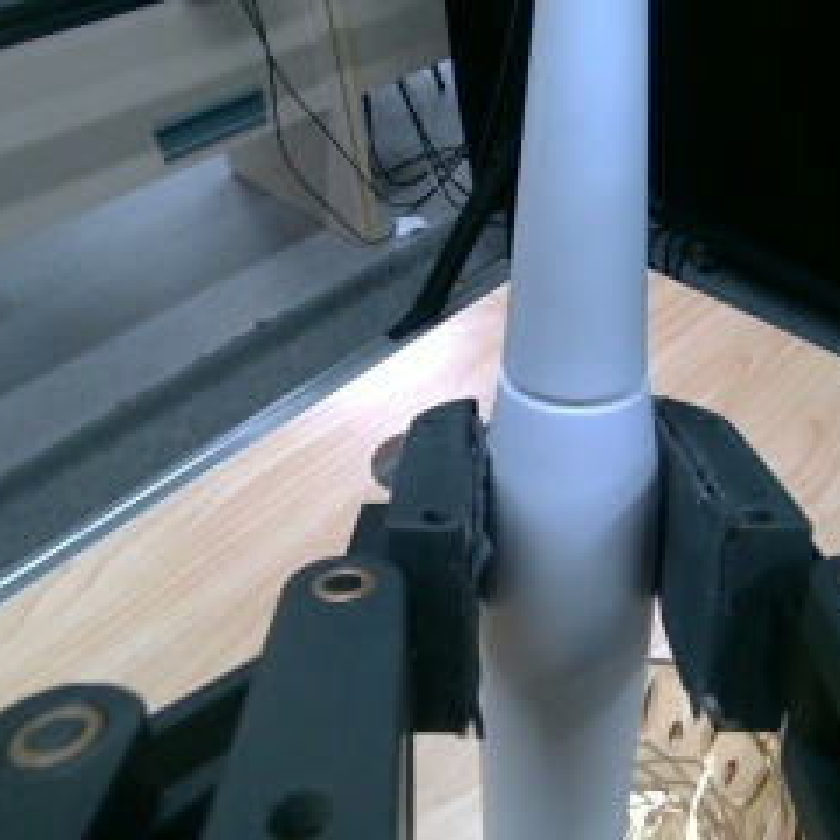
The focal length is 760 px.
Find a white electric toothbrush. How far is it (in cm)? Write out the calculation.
Location: (572, 435)
Endpoints: (495, 417), (653, 422)
Apparent size = sqrt((653 - 495)^2 + (422 - 417)^2) = 158 px
Physical size ≈ 1.9 cm
Distance from the camera = focal length * physical size / apparent size = 760 * 1.9 / 158 = 9.1 cm
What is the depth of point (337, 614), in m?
0.067
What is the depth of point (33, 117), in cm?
115.7
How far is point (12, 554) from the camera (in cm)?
119.2
